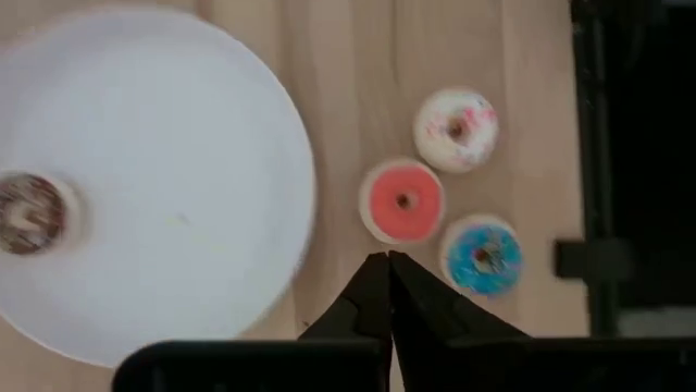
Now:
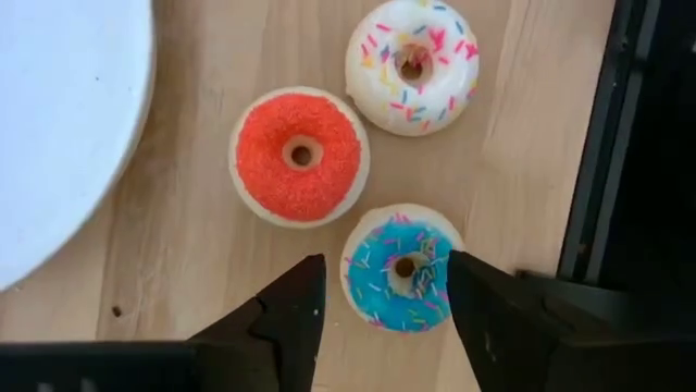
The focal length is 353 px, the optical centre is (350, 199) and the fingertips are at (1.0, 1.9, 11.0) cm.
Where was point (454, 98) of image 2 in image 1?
[487, 145]
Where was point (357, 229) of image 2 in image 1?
[446, 238]
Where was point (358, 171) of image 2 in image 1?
[440, 203]
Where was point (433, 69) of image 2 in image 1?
[470, 130]
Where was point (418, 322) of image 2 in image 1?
[498, 286]
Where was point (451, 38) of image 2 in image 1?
[477, 111]
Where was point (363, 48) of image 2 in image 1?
[427, 129]
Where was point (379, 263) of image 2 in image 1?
[466, 255]
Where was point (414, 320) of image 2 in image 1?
[495, 285]
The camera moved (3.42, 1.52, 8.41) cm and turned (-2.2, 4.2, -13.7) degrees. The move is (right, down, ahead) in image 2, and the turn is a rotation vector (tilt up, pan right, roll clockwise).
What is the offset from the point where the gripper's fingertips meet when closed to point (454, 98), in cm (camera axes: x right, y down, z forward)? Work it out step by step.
In image 1: (487, 145)
Lens distortion: small
Corrected for the turn = (487, 145) rotated by (2.2, -4.2, 13.7) degrees = (469, 163)
Parallax in y = 163 - 98 = 65 px
Pixels from centre = 163 - 199 = -36 px
Depth = (focal length * move down - pixels from centre * move ahead) / parallax = (353 * 1.52 - (-36) * 8.41) / 65 = (536.56 - (-302.76)) / 65 = 839.32 / 65 = 12.9 cm
Right of the camera = (x - centre x) * depth / focal length = (454 - 350) * 12.9 / 353 = 3.8 cm
Down from the camera = (y - centre y) * depth / focal length = (98 - 199) * 12.9 / 353 = -3.7 cm
From the fingertips = (right, down, depth) - fingertips = (3.8, -3.7, 12.9) - (1.0, 1.9, 11.0) = (2.8, -5.6, 1.9) cm
Would the fingertips close on that exact spot? no
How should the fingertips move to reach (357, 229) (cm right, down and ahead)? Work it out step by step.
In image 1: (446, 238)
Lens distortion: small
Corrected for the turn = (446, 238) rotated by (2.2, -4.2, 13.7) degrees = (409, 242)
Parallax in x = 409 - 357 = 52 px
Pixels from centre = 409 - 350 = 59 px
Depth = (focal length * move right - pixels from centre * move ahead) / parallax = (353 * 3.42 - 59 * 8.41) / 52 = (1207.26 - 496.19) / 52 = 711.07 / 52 = 13.7 cm
Right of the camera = (x - centre x) * depth / focal length = (357 - 350) * 13.7 / 353 = 0.3 cm
Down from the camera = (y - centre y) * depth / focal length = (229 - 199) * 13.7 / 353 = 1.2 cm
From the fingertips = (right, down, depth) - fingertips = (0.3, 1.2, 13.7) - (1.0, 1.9, 11.0) = (-0.7, -0.7, 2.7) cm
Would the fingertips close on that exact spot? no
